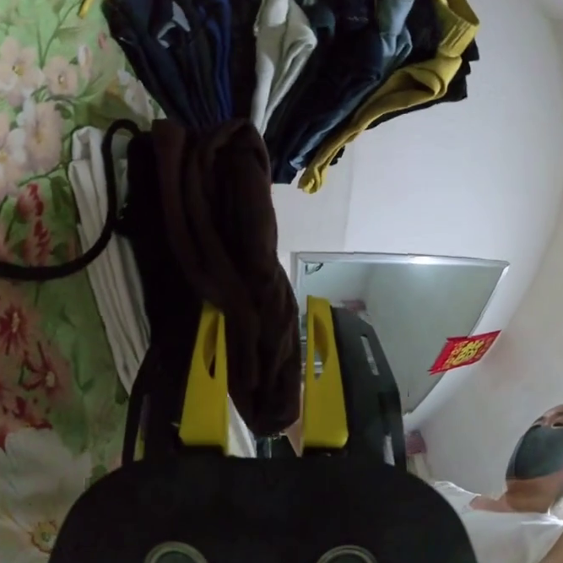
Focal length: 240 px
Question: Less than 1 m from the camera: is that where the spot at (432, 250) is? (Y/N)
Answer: N

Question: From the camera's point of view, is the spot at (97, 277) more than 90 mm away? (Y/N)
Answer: Y

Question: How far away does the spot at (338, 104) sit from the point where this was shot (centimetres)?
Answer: approx. 26.5 cm

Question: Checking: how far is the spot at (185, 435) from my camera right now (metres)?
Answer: approx. 0.058 m

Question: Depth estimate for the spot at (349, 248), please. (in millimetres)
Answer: approx. 1298 mm

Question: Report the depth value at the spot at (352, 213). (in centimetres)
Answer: approx. 118.7 cm

